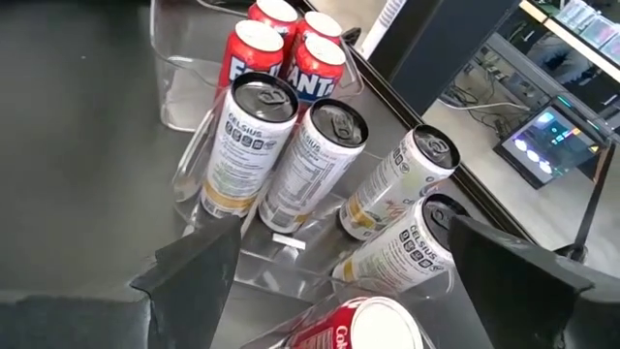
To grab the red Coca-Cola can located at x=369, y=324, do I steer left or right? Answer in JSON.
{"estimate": "right"}

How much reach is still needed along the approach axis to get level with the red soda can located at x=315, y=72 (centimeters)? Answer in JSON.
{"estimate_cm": 30.8}

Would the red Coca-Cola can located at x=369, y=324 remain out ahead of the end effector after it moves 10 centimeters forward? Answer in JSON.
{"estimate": false}

